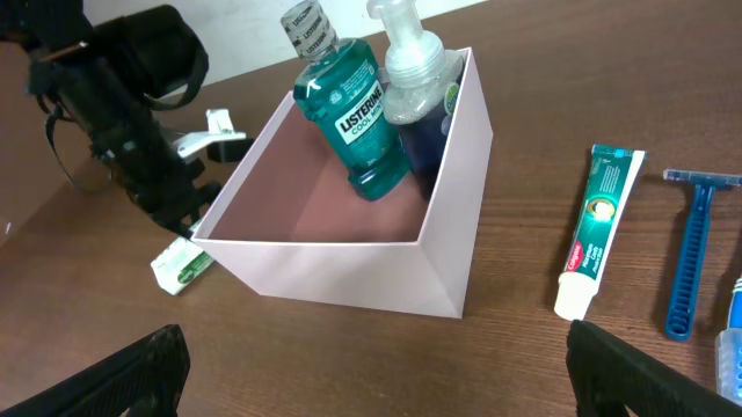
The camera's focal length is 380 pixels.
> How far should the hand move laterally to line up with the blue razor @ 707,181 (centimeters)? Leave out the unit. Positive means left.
-21.1
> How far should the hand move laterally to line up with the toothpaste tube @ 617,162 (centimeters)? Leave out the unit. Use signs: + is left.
-18.1
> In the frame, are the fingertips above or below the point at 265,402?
above
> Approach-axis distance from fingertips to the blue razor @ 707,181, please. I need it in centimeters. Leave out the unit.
14.8
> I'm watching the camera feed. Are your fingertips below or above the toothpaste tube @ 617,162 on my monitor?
below
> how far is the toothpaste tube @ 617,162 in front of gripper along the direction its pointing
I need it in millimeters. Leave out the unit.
191
